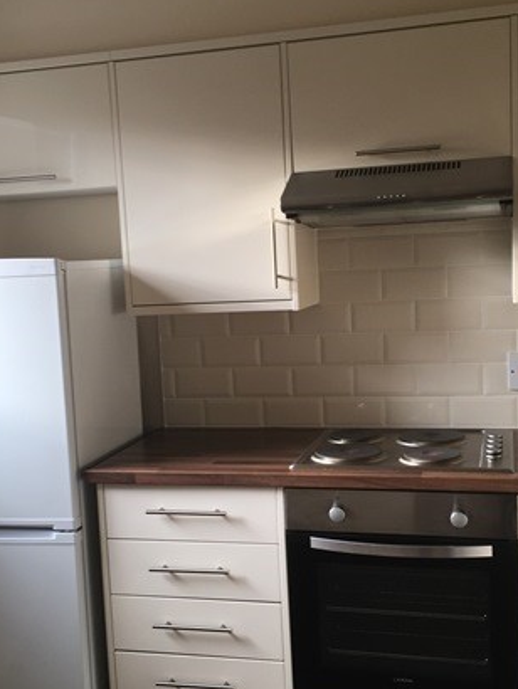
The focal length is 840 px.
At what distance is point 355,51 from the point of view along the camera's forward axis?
2430 millimetres

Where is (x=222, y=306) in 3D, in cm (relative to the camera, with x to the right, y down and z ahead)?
(-11, -12, 259)

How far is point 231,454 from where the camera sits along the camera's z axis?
251 cm

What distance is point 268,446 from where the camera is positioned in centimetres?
260

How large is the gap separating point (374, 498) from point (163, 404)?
1.01m

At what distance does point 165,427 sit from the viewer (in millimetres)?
2983

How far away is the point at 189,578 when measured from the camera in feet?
7.88

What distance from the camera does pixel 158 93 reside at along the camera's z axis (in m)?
2.57

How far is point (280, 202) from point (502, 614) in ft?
4.22

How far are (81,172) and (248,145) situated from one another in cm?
55

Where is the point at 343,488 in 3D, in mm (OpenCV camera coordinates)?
(227, 384, 2247)

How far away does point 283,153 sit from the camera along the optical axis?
2.51m

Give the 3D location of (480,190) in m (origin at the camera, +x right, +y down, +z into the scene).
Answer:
(0.58, -0.40, 2.21)

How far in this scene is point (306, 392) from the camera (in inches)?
112

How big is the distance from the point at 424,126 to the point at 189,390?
3.92 feet

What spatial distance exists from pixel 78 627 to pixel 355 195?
145 centimetres

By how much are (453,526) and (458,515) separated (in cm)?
4

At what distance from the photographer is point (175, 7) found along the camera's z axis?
272cm
